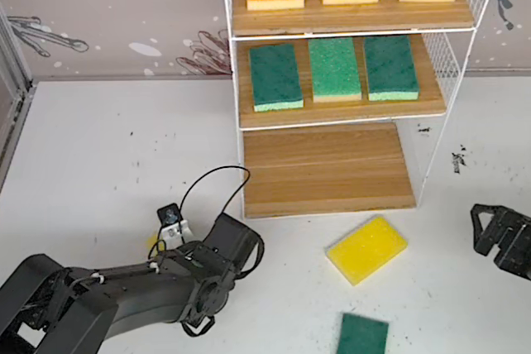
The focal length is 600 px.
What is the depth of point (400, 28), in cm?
72.2
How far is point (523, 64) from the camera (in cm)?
126.6
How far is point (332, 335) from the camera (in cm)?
89.0
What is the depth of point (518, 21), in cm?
119.1
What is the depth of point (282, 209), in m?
1.02
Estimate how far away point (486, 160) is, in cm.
110.1
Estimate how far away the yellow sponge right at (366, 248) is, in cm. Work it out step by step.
True size ≈ 12.1 cm
Opposite edges: (340, 274), (391, 223)
Apparent size = √((391 − 340)² + (274 − 223)²) = 72 px
Depth = focal length × true size ÷ apparent size = 600 × 12.1 ÷ 72 = 100.8 cm
